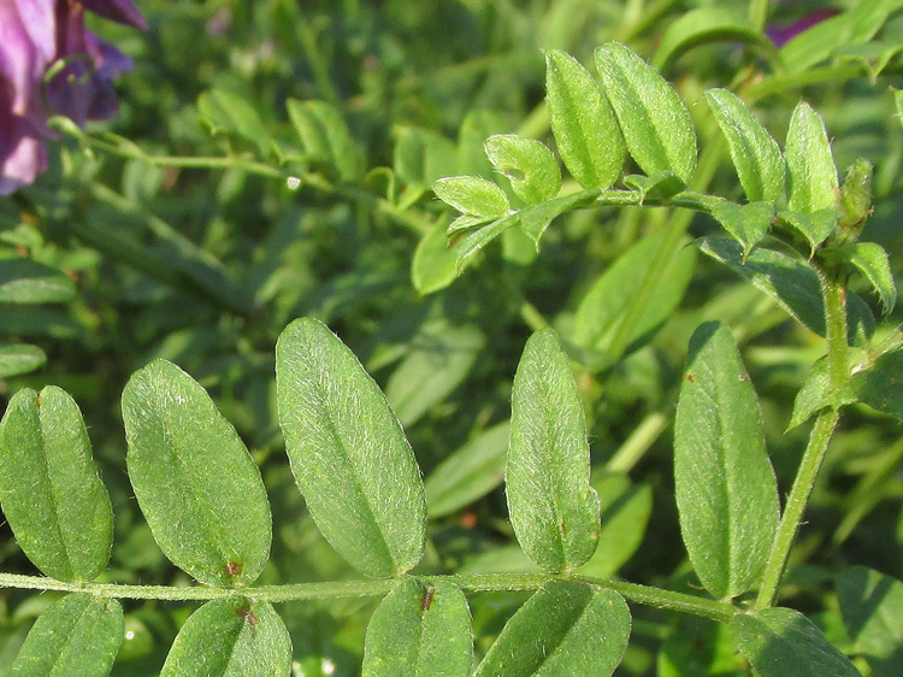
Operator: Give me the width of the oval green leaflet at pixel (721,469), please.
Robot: 0.9 cm
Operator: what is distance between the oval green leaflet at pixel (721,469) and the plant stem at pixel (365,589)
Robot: 3.5 cm
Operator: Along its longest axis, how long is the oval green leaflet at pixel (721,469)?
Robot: 2.5 cm
